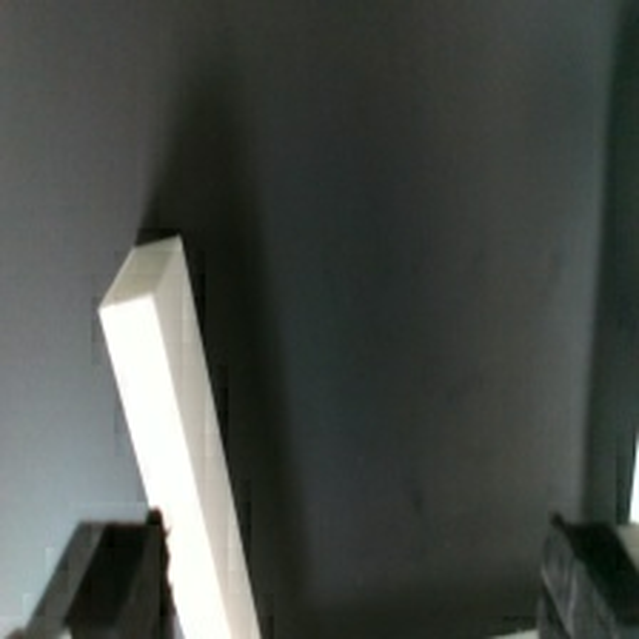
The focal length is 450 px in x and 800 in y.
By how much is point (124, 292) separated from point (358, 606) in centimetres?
14.7

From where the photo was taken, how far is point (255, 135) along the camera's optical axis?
0.171m

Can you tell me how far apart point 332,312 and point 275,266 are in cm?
2.6

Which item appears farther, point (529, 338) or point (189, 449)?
point (529, 338)

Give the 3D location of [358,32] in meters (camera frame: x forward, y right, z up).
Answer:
(0.160, 0.012, 0.056)

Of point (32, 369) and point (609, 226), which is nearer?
point (609, 226)

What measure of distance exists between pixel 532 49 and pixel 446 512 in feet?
0.396

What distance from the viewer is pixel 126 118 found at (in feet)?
0.557

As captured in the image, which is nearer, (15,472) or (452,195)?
(452,195)

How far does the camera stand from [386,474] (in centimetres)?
21.1

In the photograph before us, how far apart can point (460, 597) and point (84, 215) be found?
201mm

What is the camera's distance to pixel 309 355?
195 mm

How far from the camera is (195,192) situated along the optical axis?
0.177m

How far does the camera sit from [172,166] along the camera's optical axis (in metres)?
0.174

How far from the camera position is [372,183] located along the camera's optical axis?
17.5 centimetres

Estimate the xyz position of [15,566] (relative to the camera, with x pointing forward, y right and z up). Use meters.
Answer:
(0.231, -0.159, -0.073)

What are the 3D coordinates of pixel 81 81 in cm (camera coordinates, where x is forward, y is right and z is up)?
(16.7, -8.9, 4.8)

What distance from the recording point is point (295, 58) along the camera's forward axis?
0.535 feet

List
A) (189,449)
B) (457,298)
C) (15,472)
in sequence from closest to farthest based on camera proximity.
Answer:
(189,449) → (457,298) → (15,472)

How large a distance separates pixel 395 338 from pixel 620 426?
104mm

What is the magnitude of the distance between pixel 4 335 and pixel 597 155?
24.6 cm

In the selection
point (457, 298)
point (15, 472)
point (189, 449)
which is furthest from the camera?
point (15, 472)

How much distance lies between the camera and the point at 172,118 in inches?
6.68
